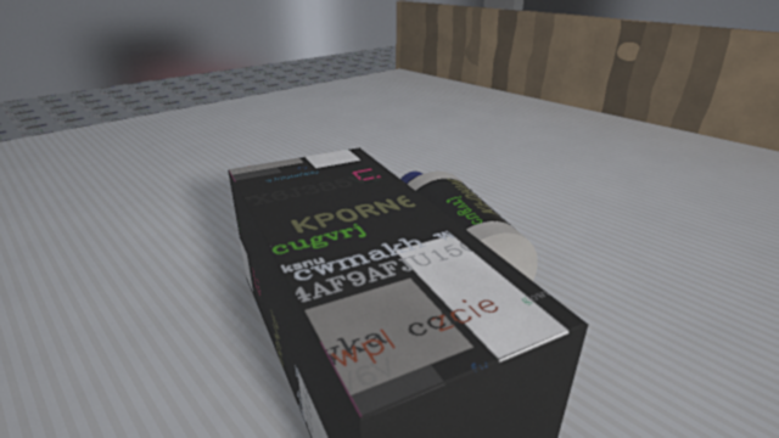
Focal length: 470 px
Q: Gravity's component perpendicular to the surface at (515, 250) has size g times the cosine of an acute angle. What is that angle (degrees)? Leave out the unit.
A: 90
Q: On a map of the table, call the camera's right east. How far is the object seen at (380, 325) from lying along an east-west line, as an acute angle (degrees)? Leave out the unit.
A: 63
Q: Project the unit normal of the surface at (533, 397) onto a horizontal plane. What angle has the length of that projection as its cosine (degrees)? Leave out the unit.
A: 0
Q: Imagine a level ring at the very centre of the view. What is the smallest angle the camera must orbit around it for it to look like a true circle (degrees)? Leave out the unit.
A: 61
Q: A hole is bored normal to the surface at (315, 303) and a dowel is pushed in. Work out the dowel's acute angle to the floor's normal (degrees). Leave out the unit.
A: 0
